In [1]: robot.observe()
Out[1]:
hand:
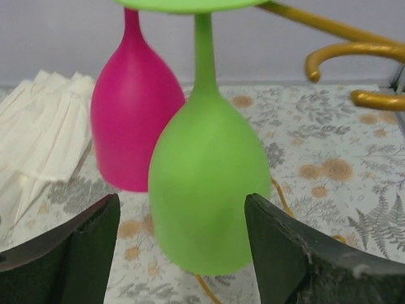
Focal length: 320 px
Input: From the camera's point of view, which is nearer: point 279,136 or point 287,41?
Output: point 279,136
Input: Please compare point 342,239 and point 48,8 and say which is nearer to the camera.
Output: point 342,239
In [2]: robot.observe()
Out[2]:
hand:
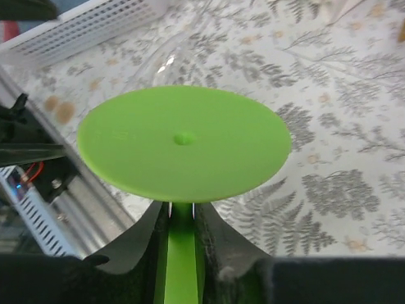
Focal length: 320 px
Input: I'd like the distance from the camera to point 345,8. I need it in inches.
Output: 15.3
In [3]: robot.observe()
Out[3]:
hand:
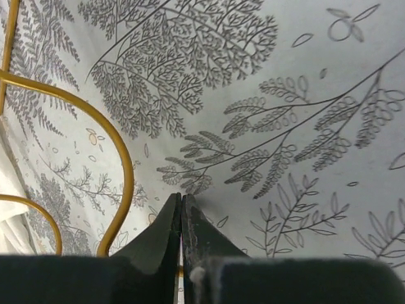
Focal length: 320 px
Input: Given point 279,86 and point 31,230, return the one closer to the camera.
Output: point 279,86
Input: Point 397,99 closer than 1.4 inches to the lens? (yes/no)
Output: no
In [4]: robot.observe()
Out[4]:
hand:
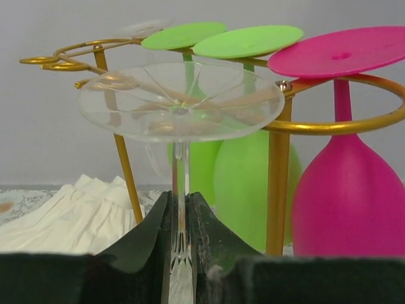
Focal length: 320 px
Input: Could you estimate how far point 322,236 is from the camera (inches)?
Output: 8.0
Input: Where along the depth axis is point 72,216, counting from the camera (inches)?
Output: 20.6
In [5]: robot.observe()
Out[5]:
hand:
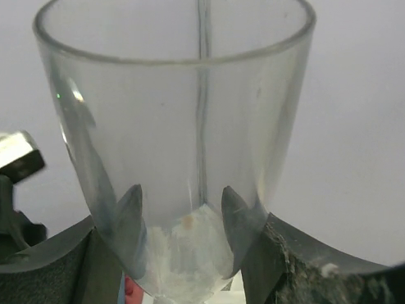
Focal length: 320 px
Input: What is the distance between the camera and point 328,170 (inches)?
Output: 26.5
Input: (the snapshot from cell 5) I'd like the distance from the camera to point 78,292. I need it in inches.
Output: 3.1
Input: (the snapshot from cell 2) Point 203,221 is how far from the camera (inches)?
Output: 4.2
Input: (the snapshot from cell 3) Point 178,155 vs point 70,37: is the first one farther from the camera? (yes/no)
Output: no
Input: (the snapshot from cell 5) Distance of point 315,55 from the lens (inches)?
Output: 24.9
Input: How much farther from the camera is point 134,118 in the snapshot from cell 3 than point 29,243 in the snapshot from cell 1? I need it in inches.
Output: 2.9
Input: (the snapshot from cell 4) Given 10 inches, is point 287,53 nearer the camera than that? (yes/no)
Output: yes
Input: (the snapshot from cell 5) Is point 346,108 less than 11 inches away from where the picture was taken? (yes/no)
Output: no
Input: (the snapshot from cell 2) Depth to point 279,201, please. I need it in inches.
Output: 14.1
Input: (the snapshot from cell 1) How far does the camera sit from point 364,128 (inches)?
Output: 21.9
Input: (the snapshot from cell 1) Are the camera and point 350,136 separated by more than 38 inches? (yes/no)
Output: no
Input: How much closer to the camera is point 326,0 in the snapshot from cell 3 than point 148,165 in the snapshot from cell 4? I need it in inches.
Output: 23.2
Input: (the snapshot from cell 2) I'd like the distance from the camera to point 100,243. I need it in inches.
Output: 16.5
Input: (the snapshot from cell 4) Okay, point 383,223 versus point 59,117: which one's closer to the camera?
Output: point 383,223
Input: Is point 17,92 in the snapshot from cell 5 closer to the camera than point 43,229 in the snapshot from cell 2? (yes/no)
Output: no
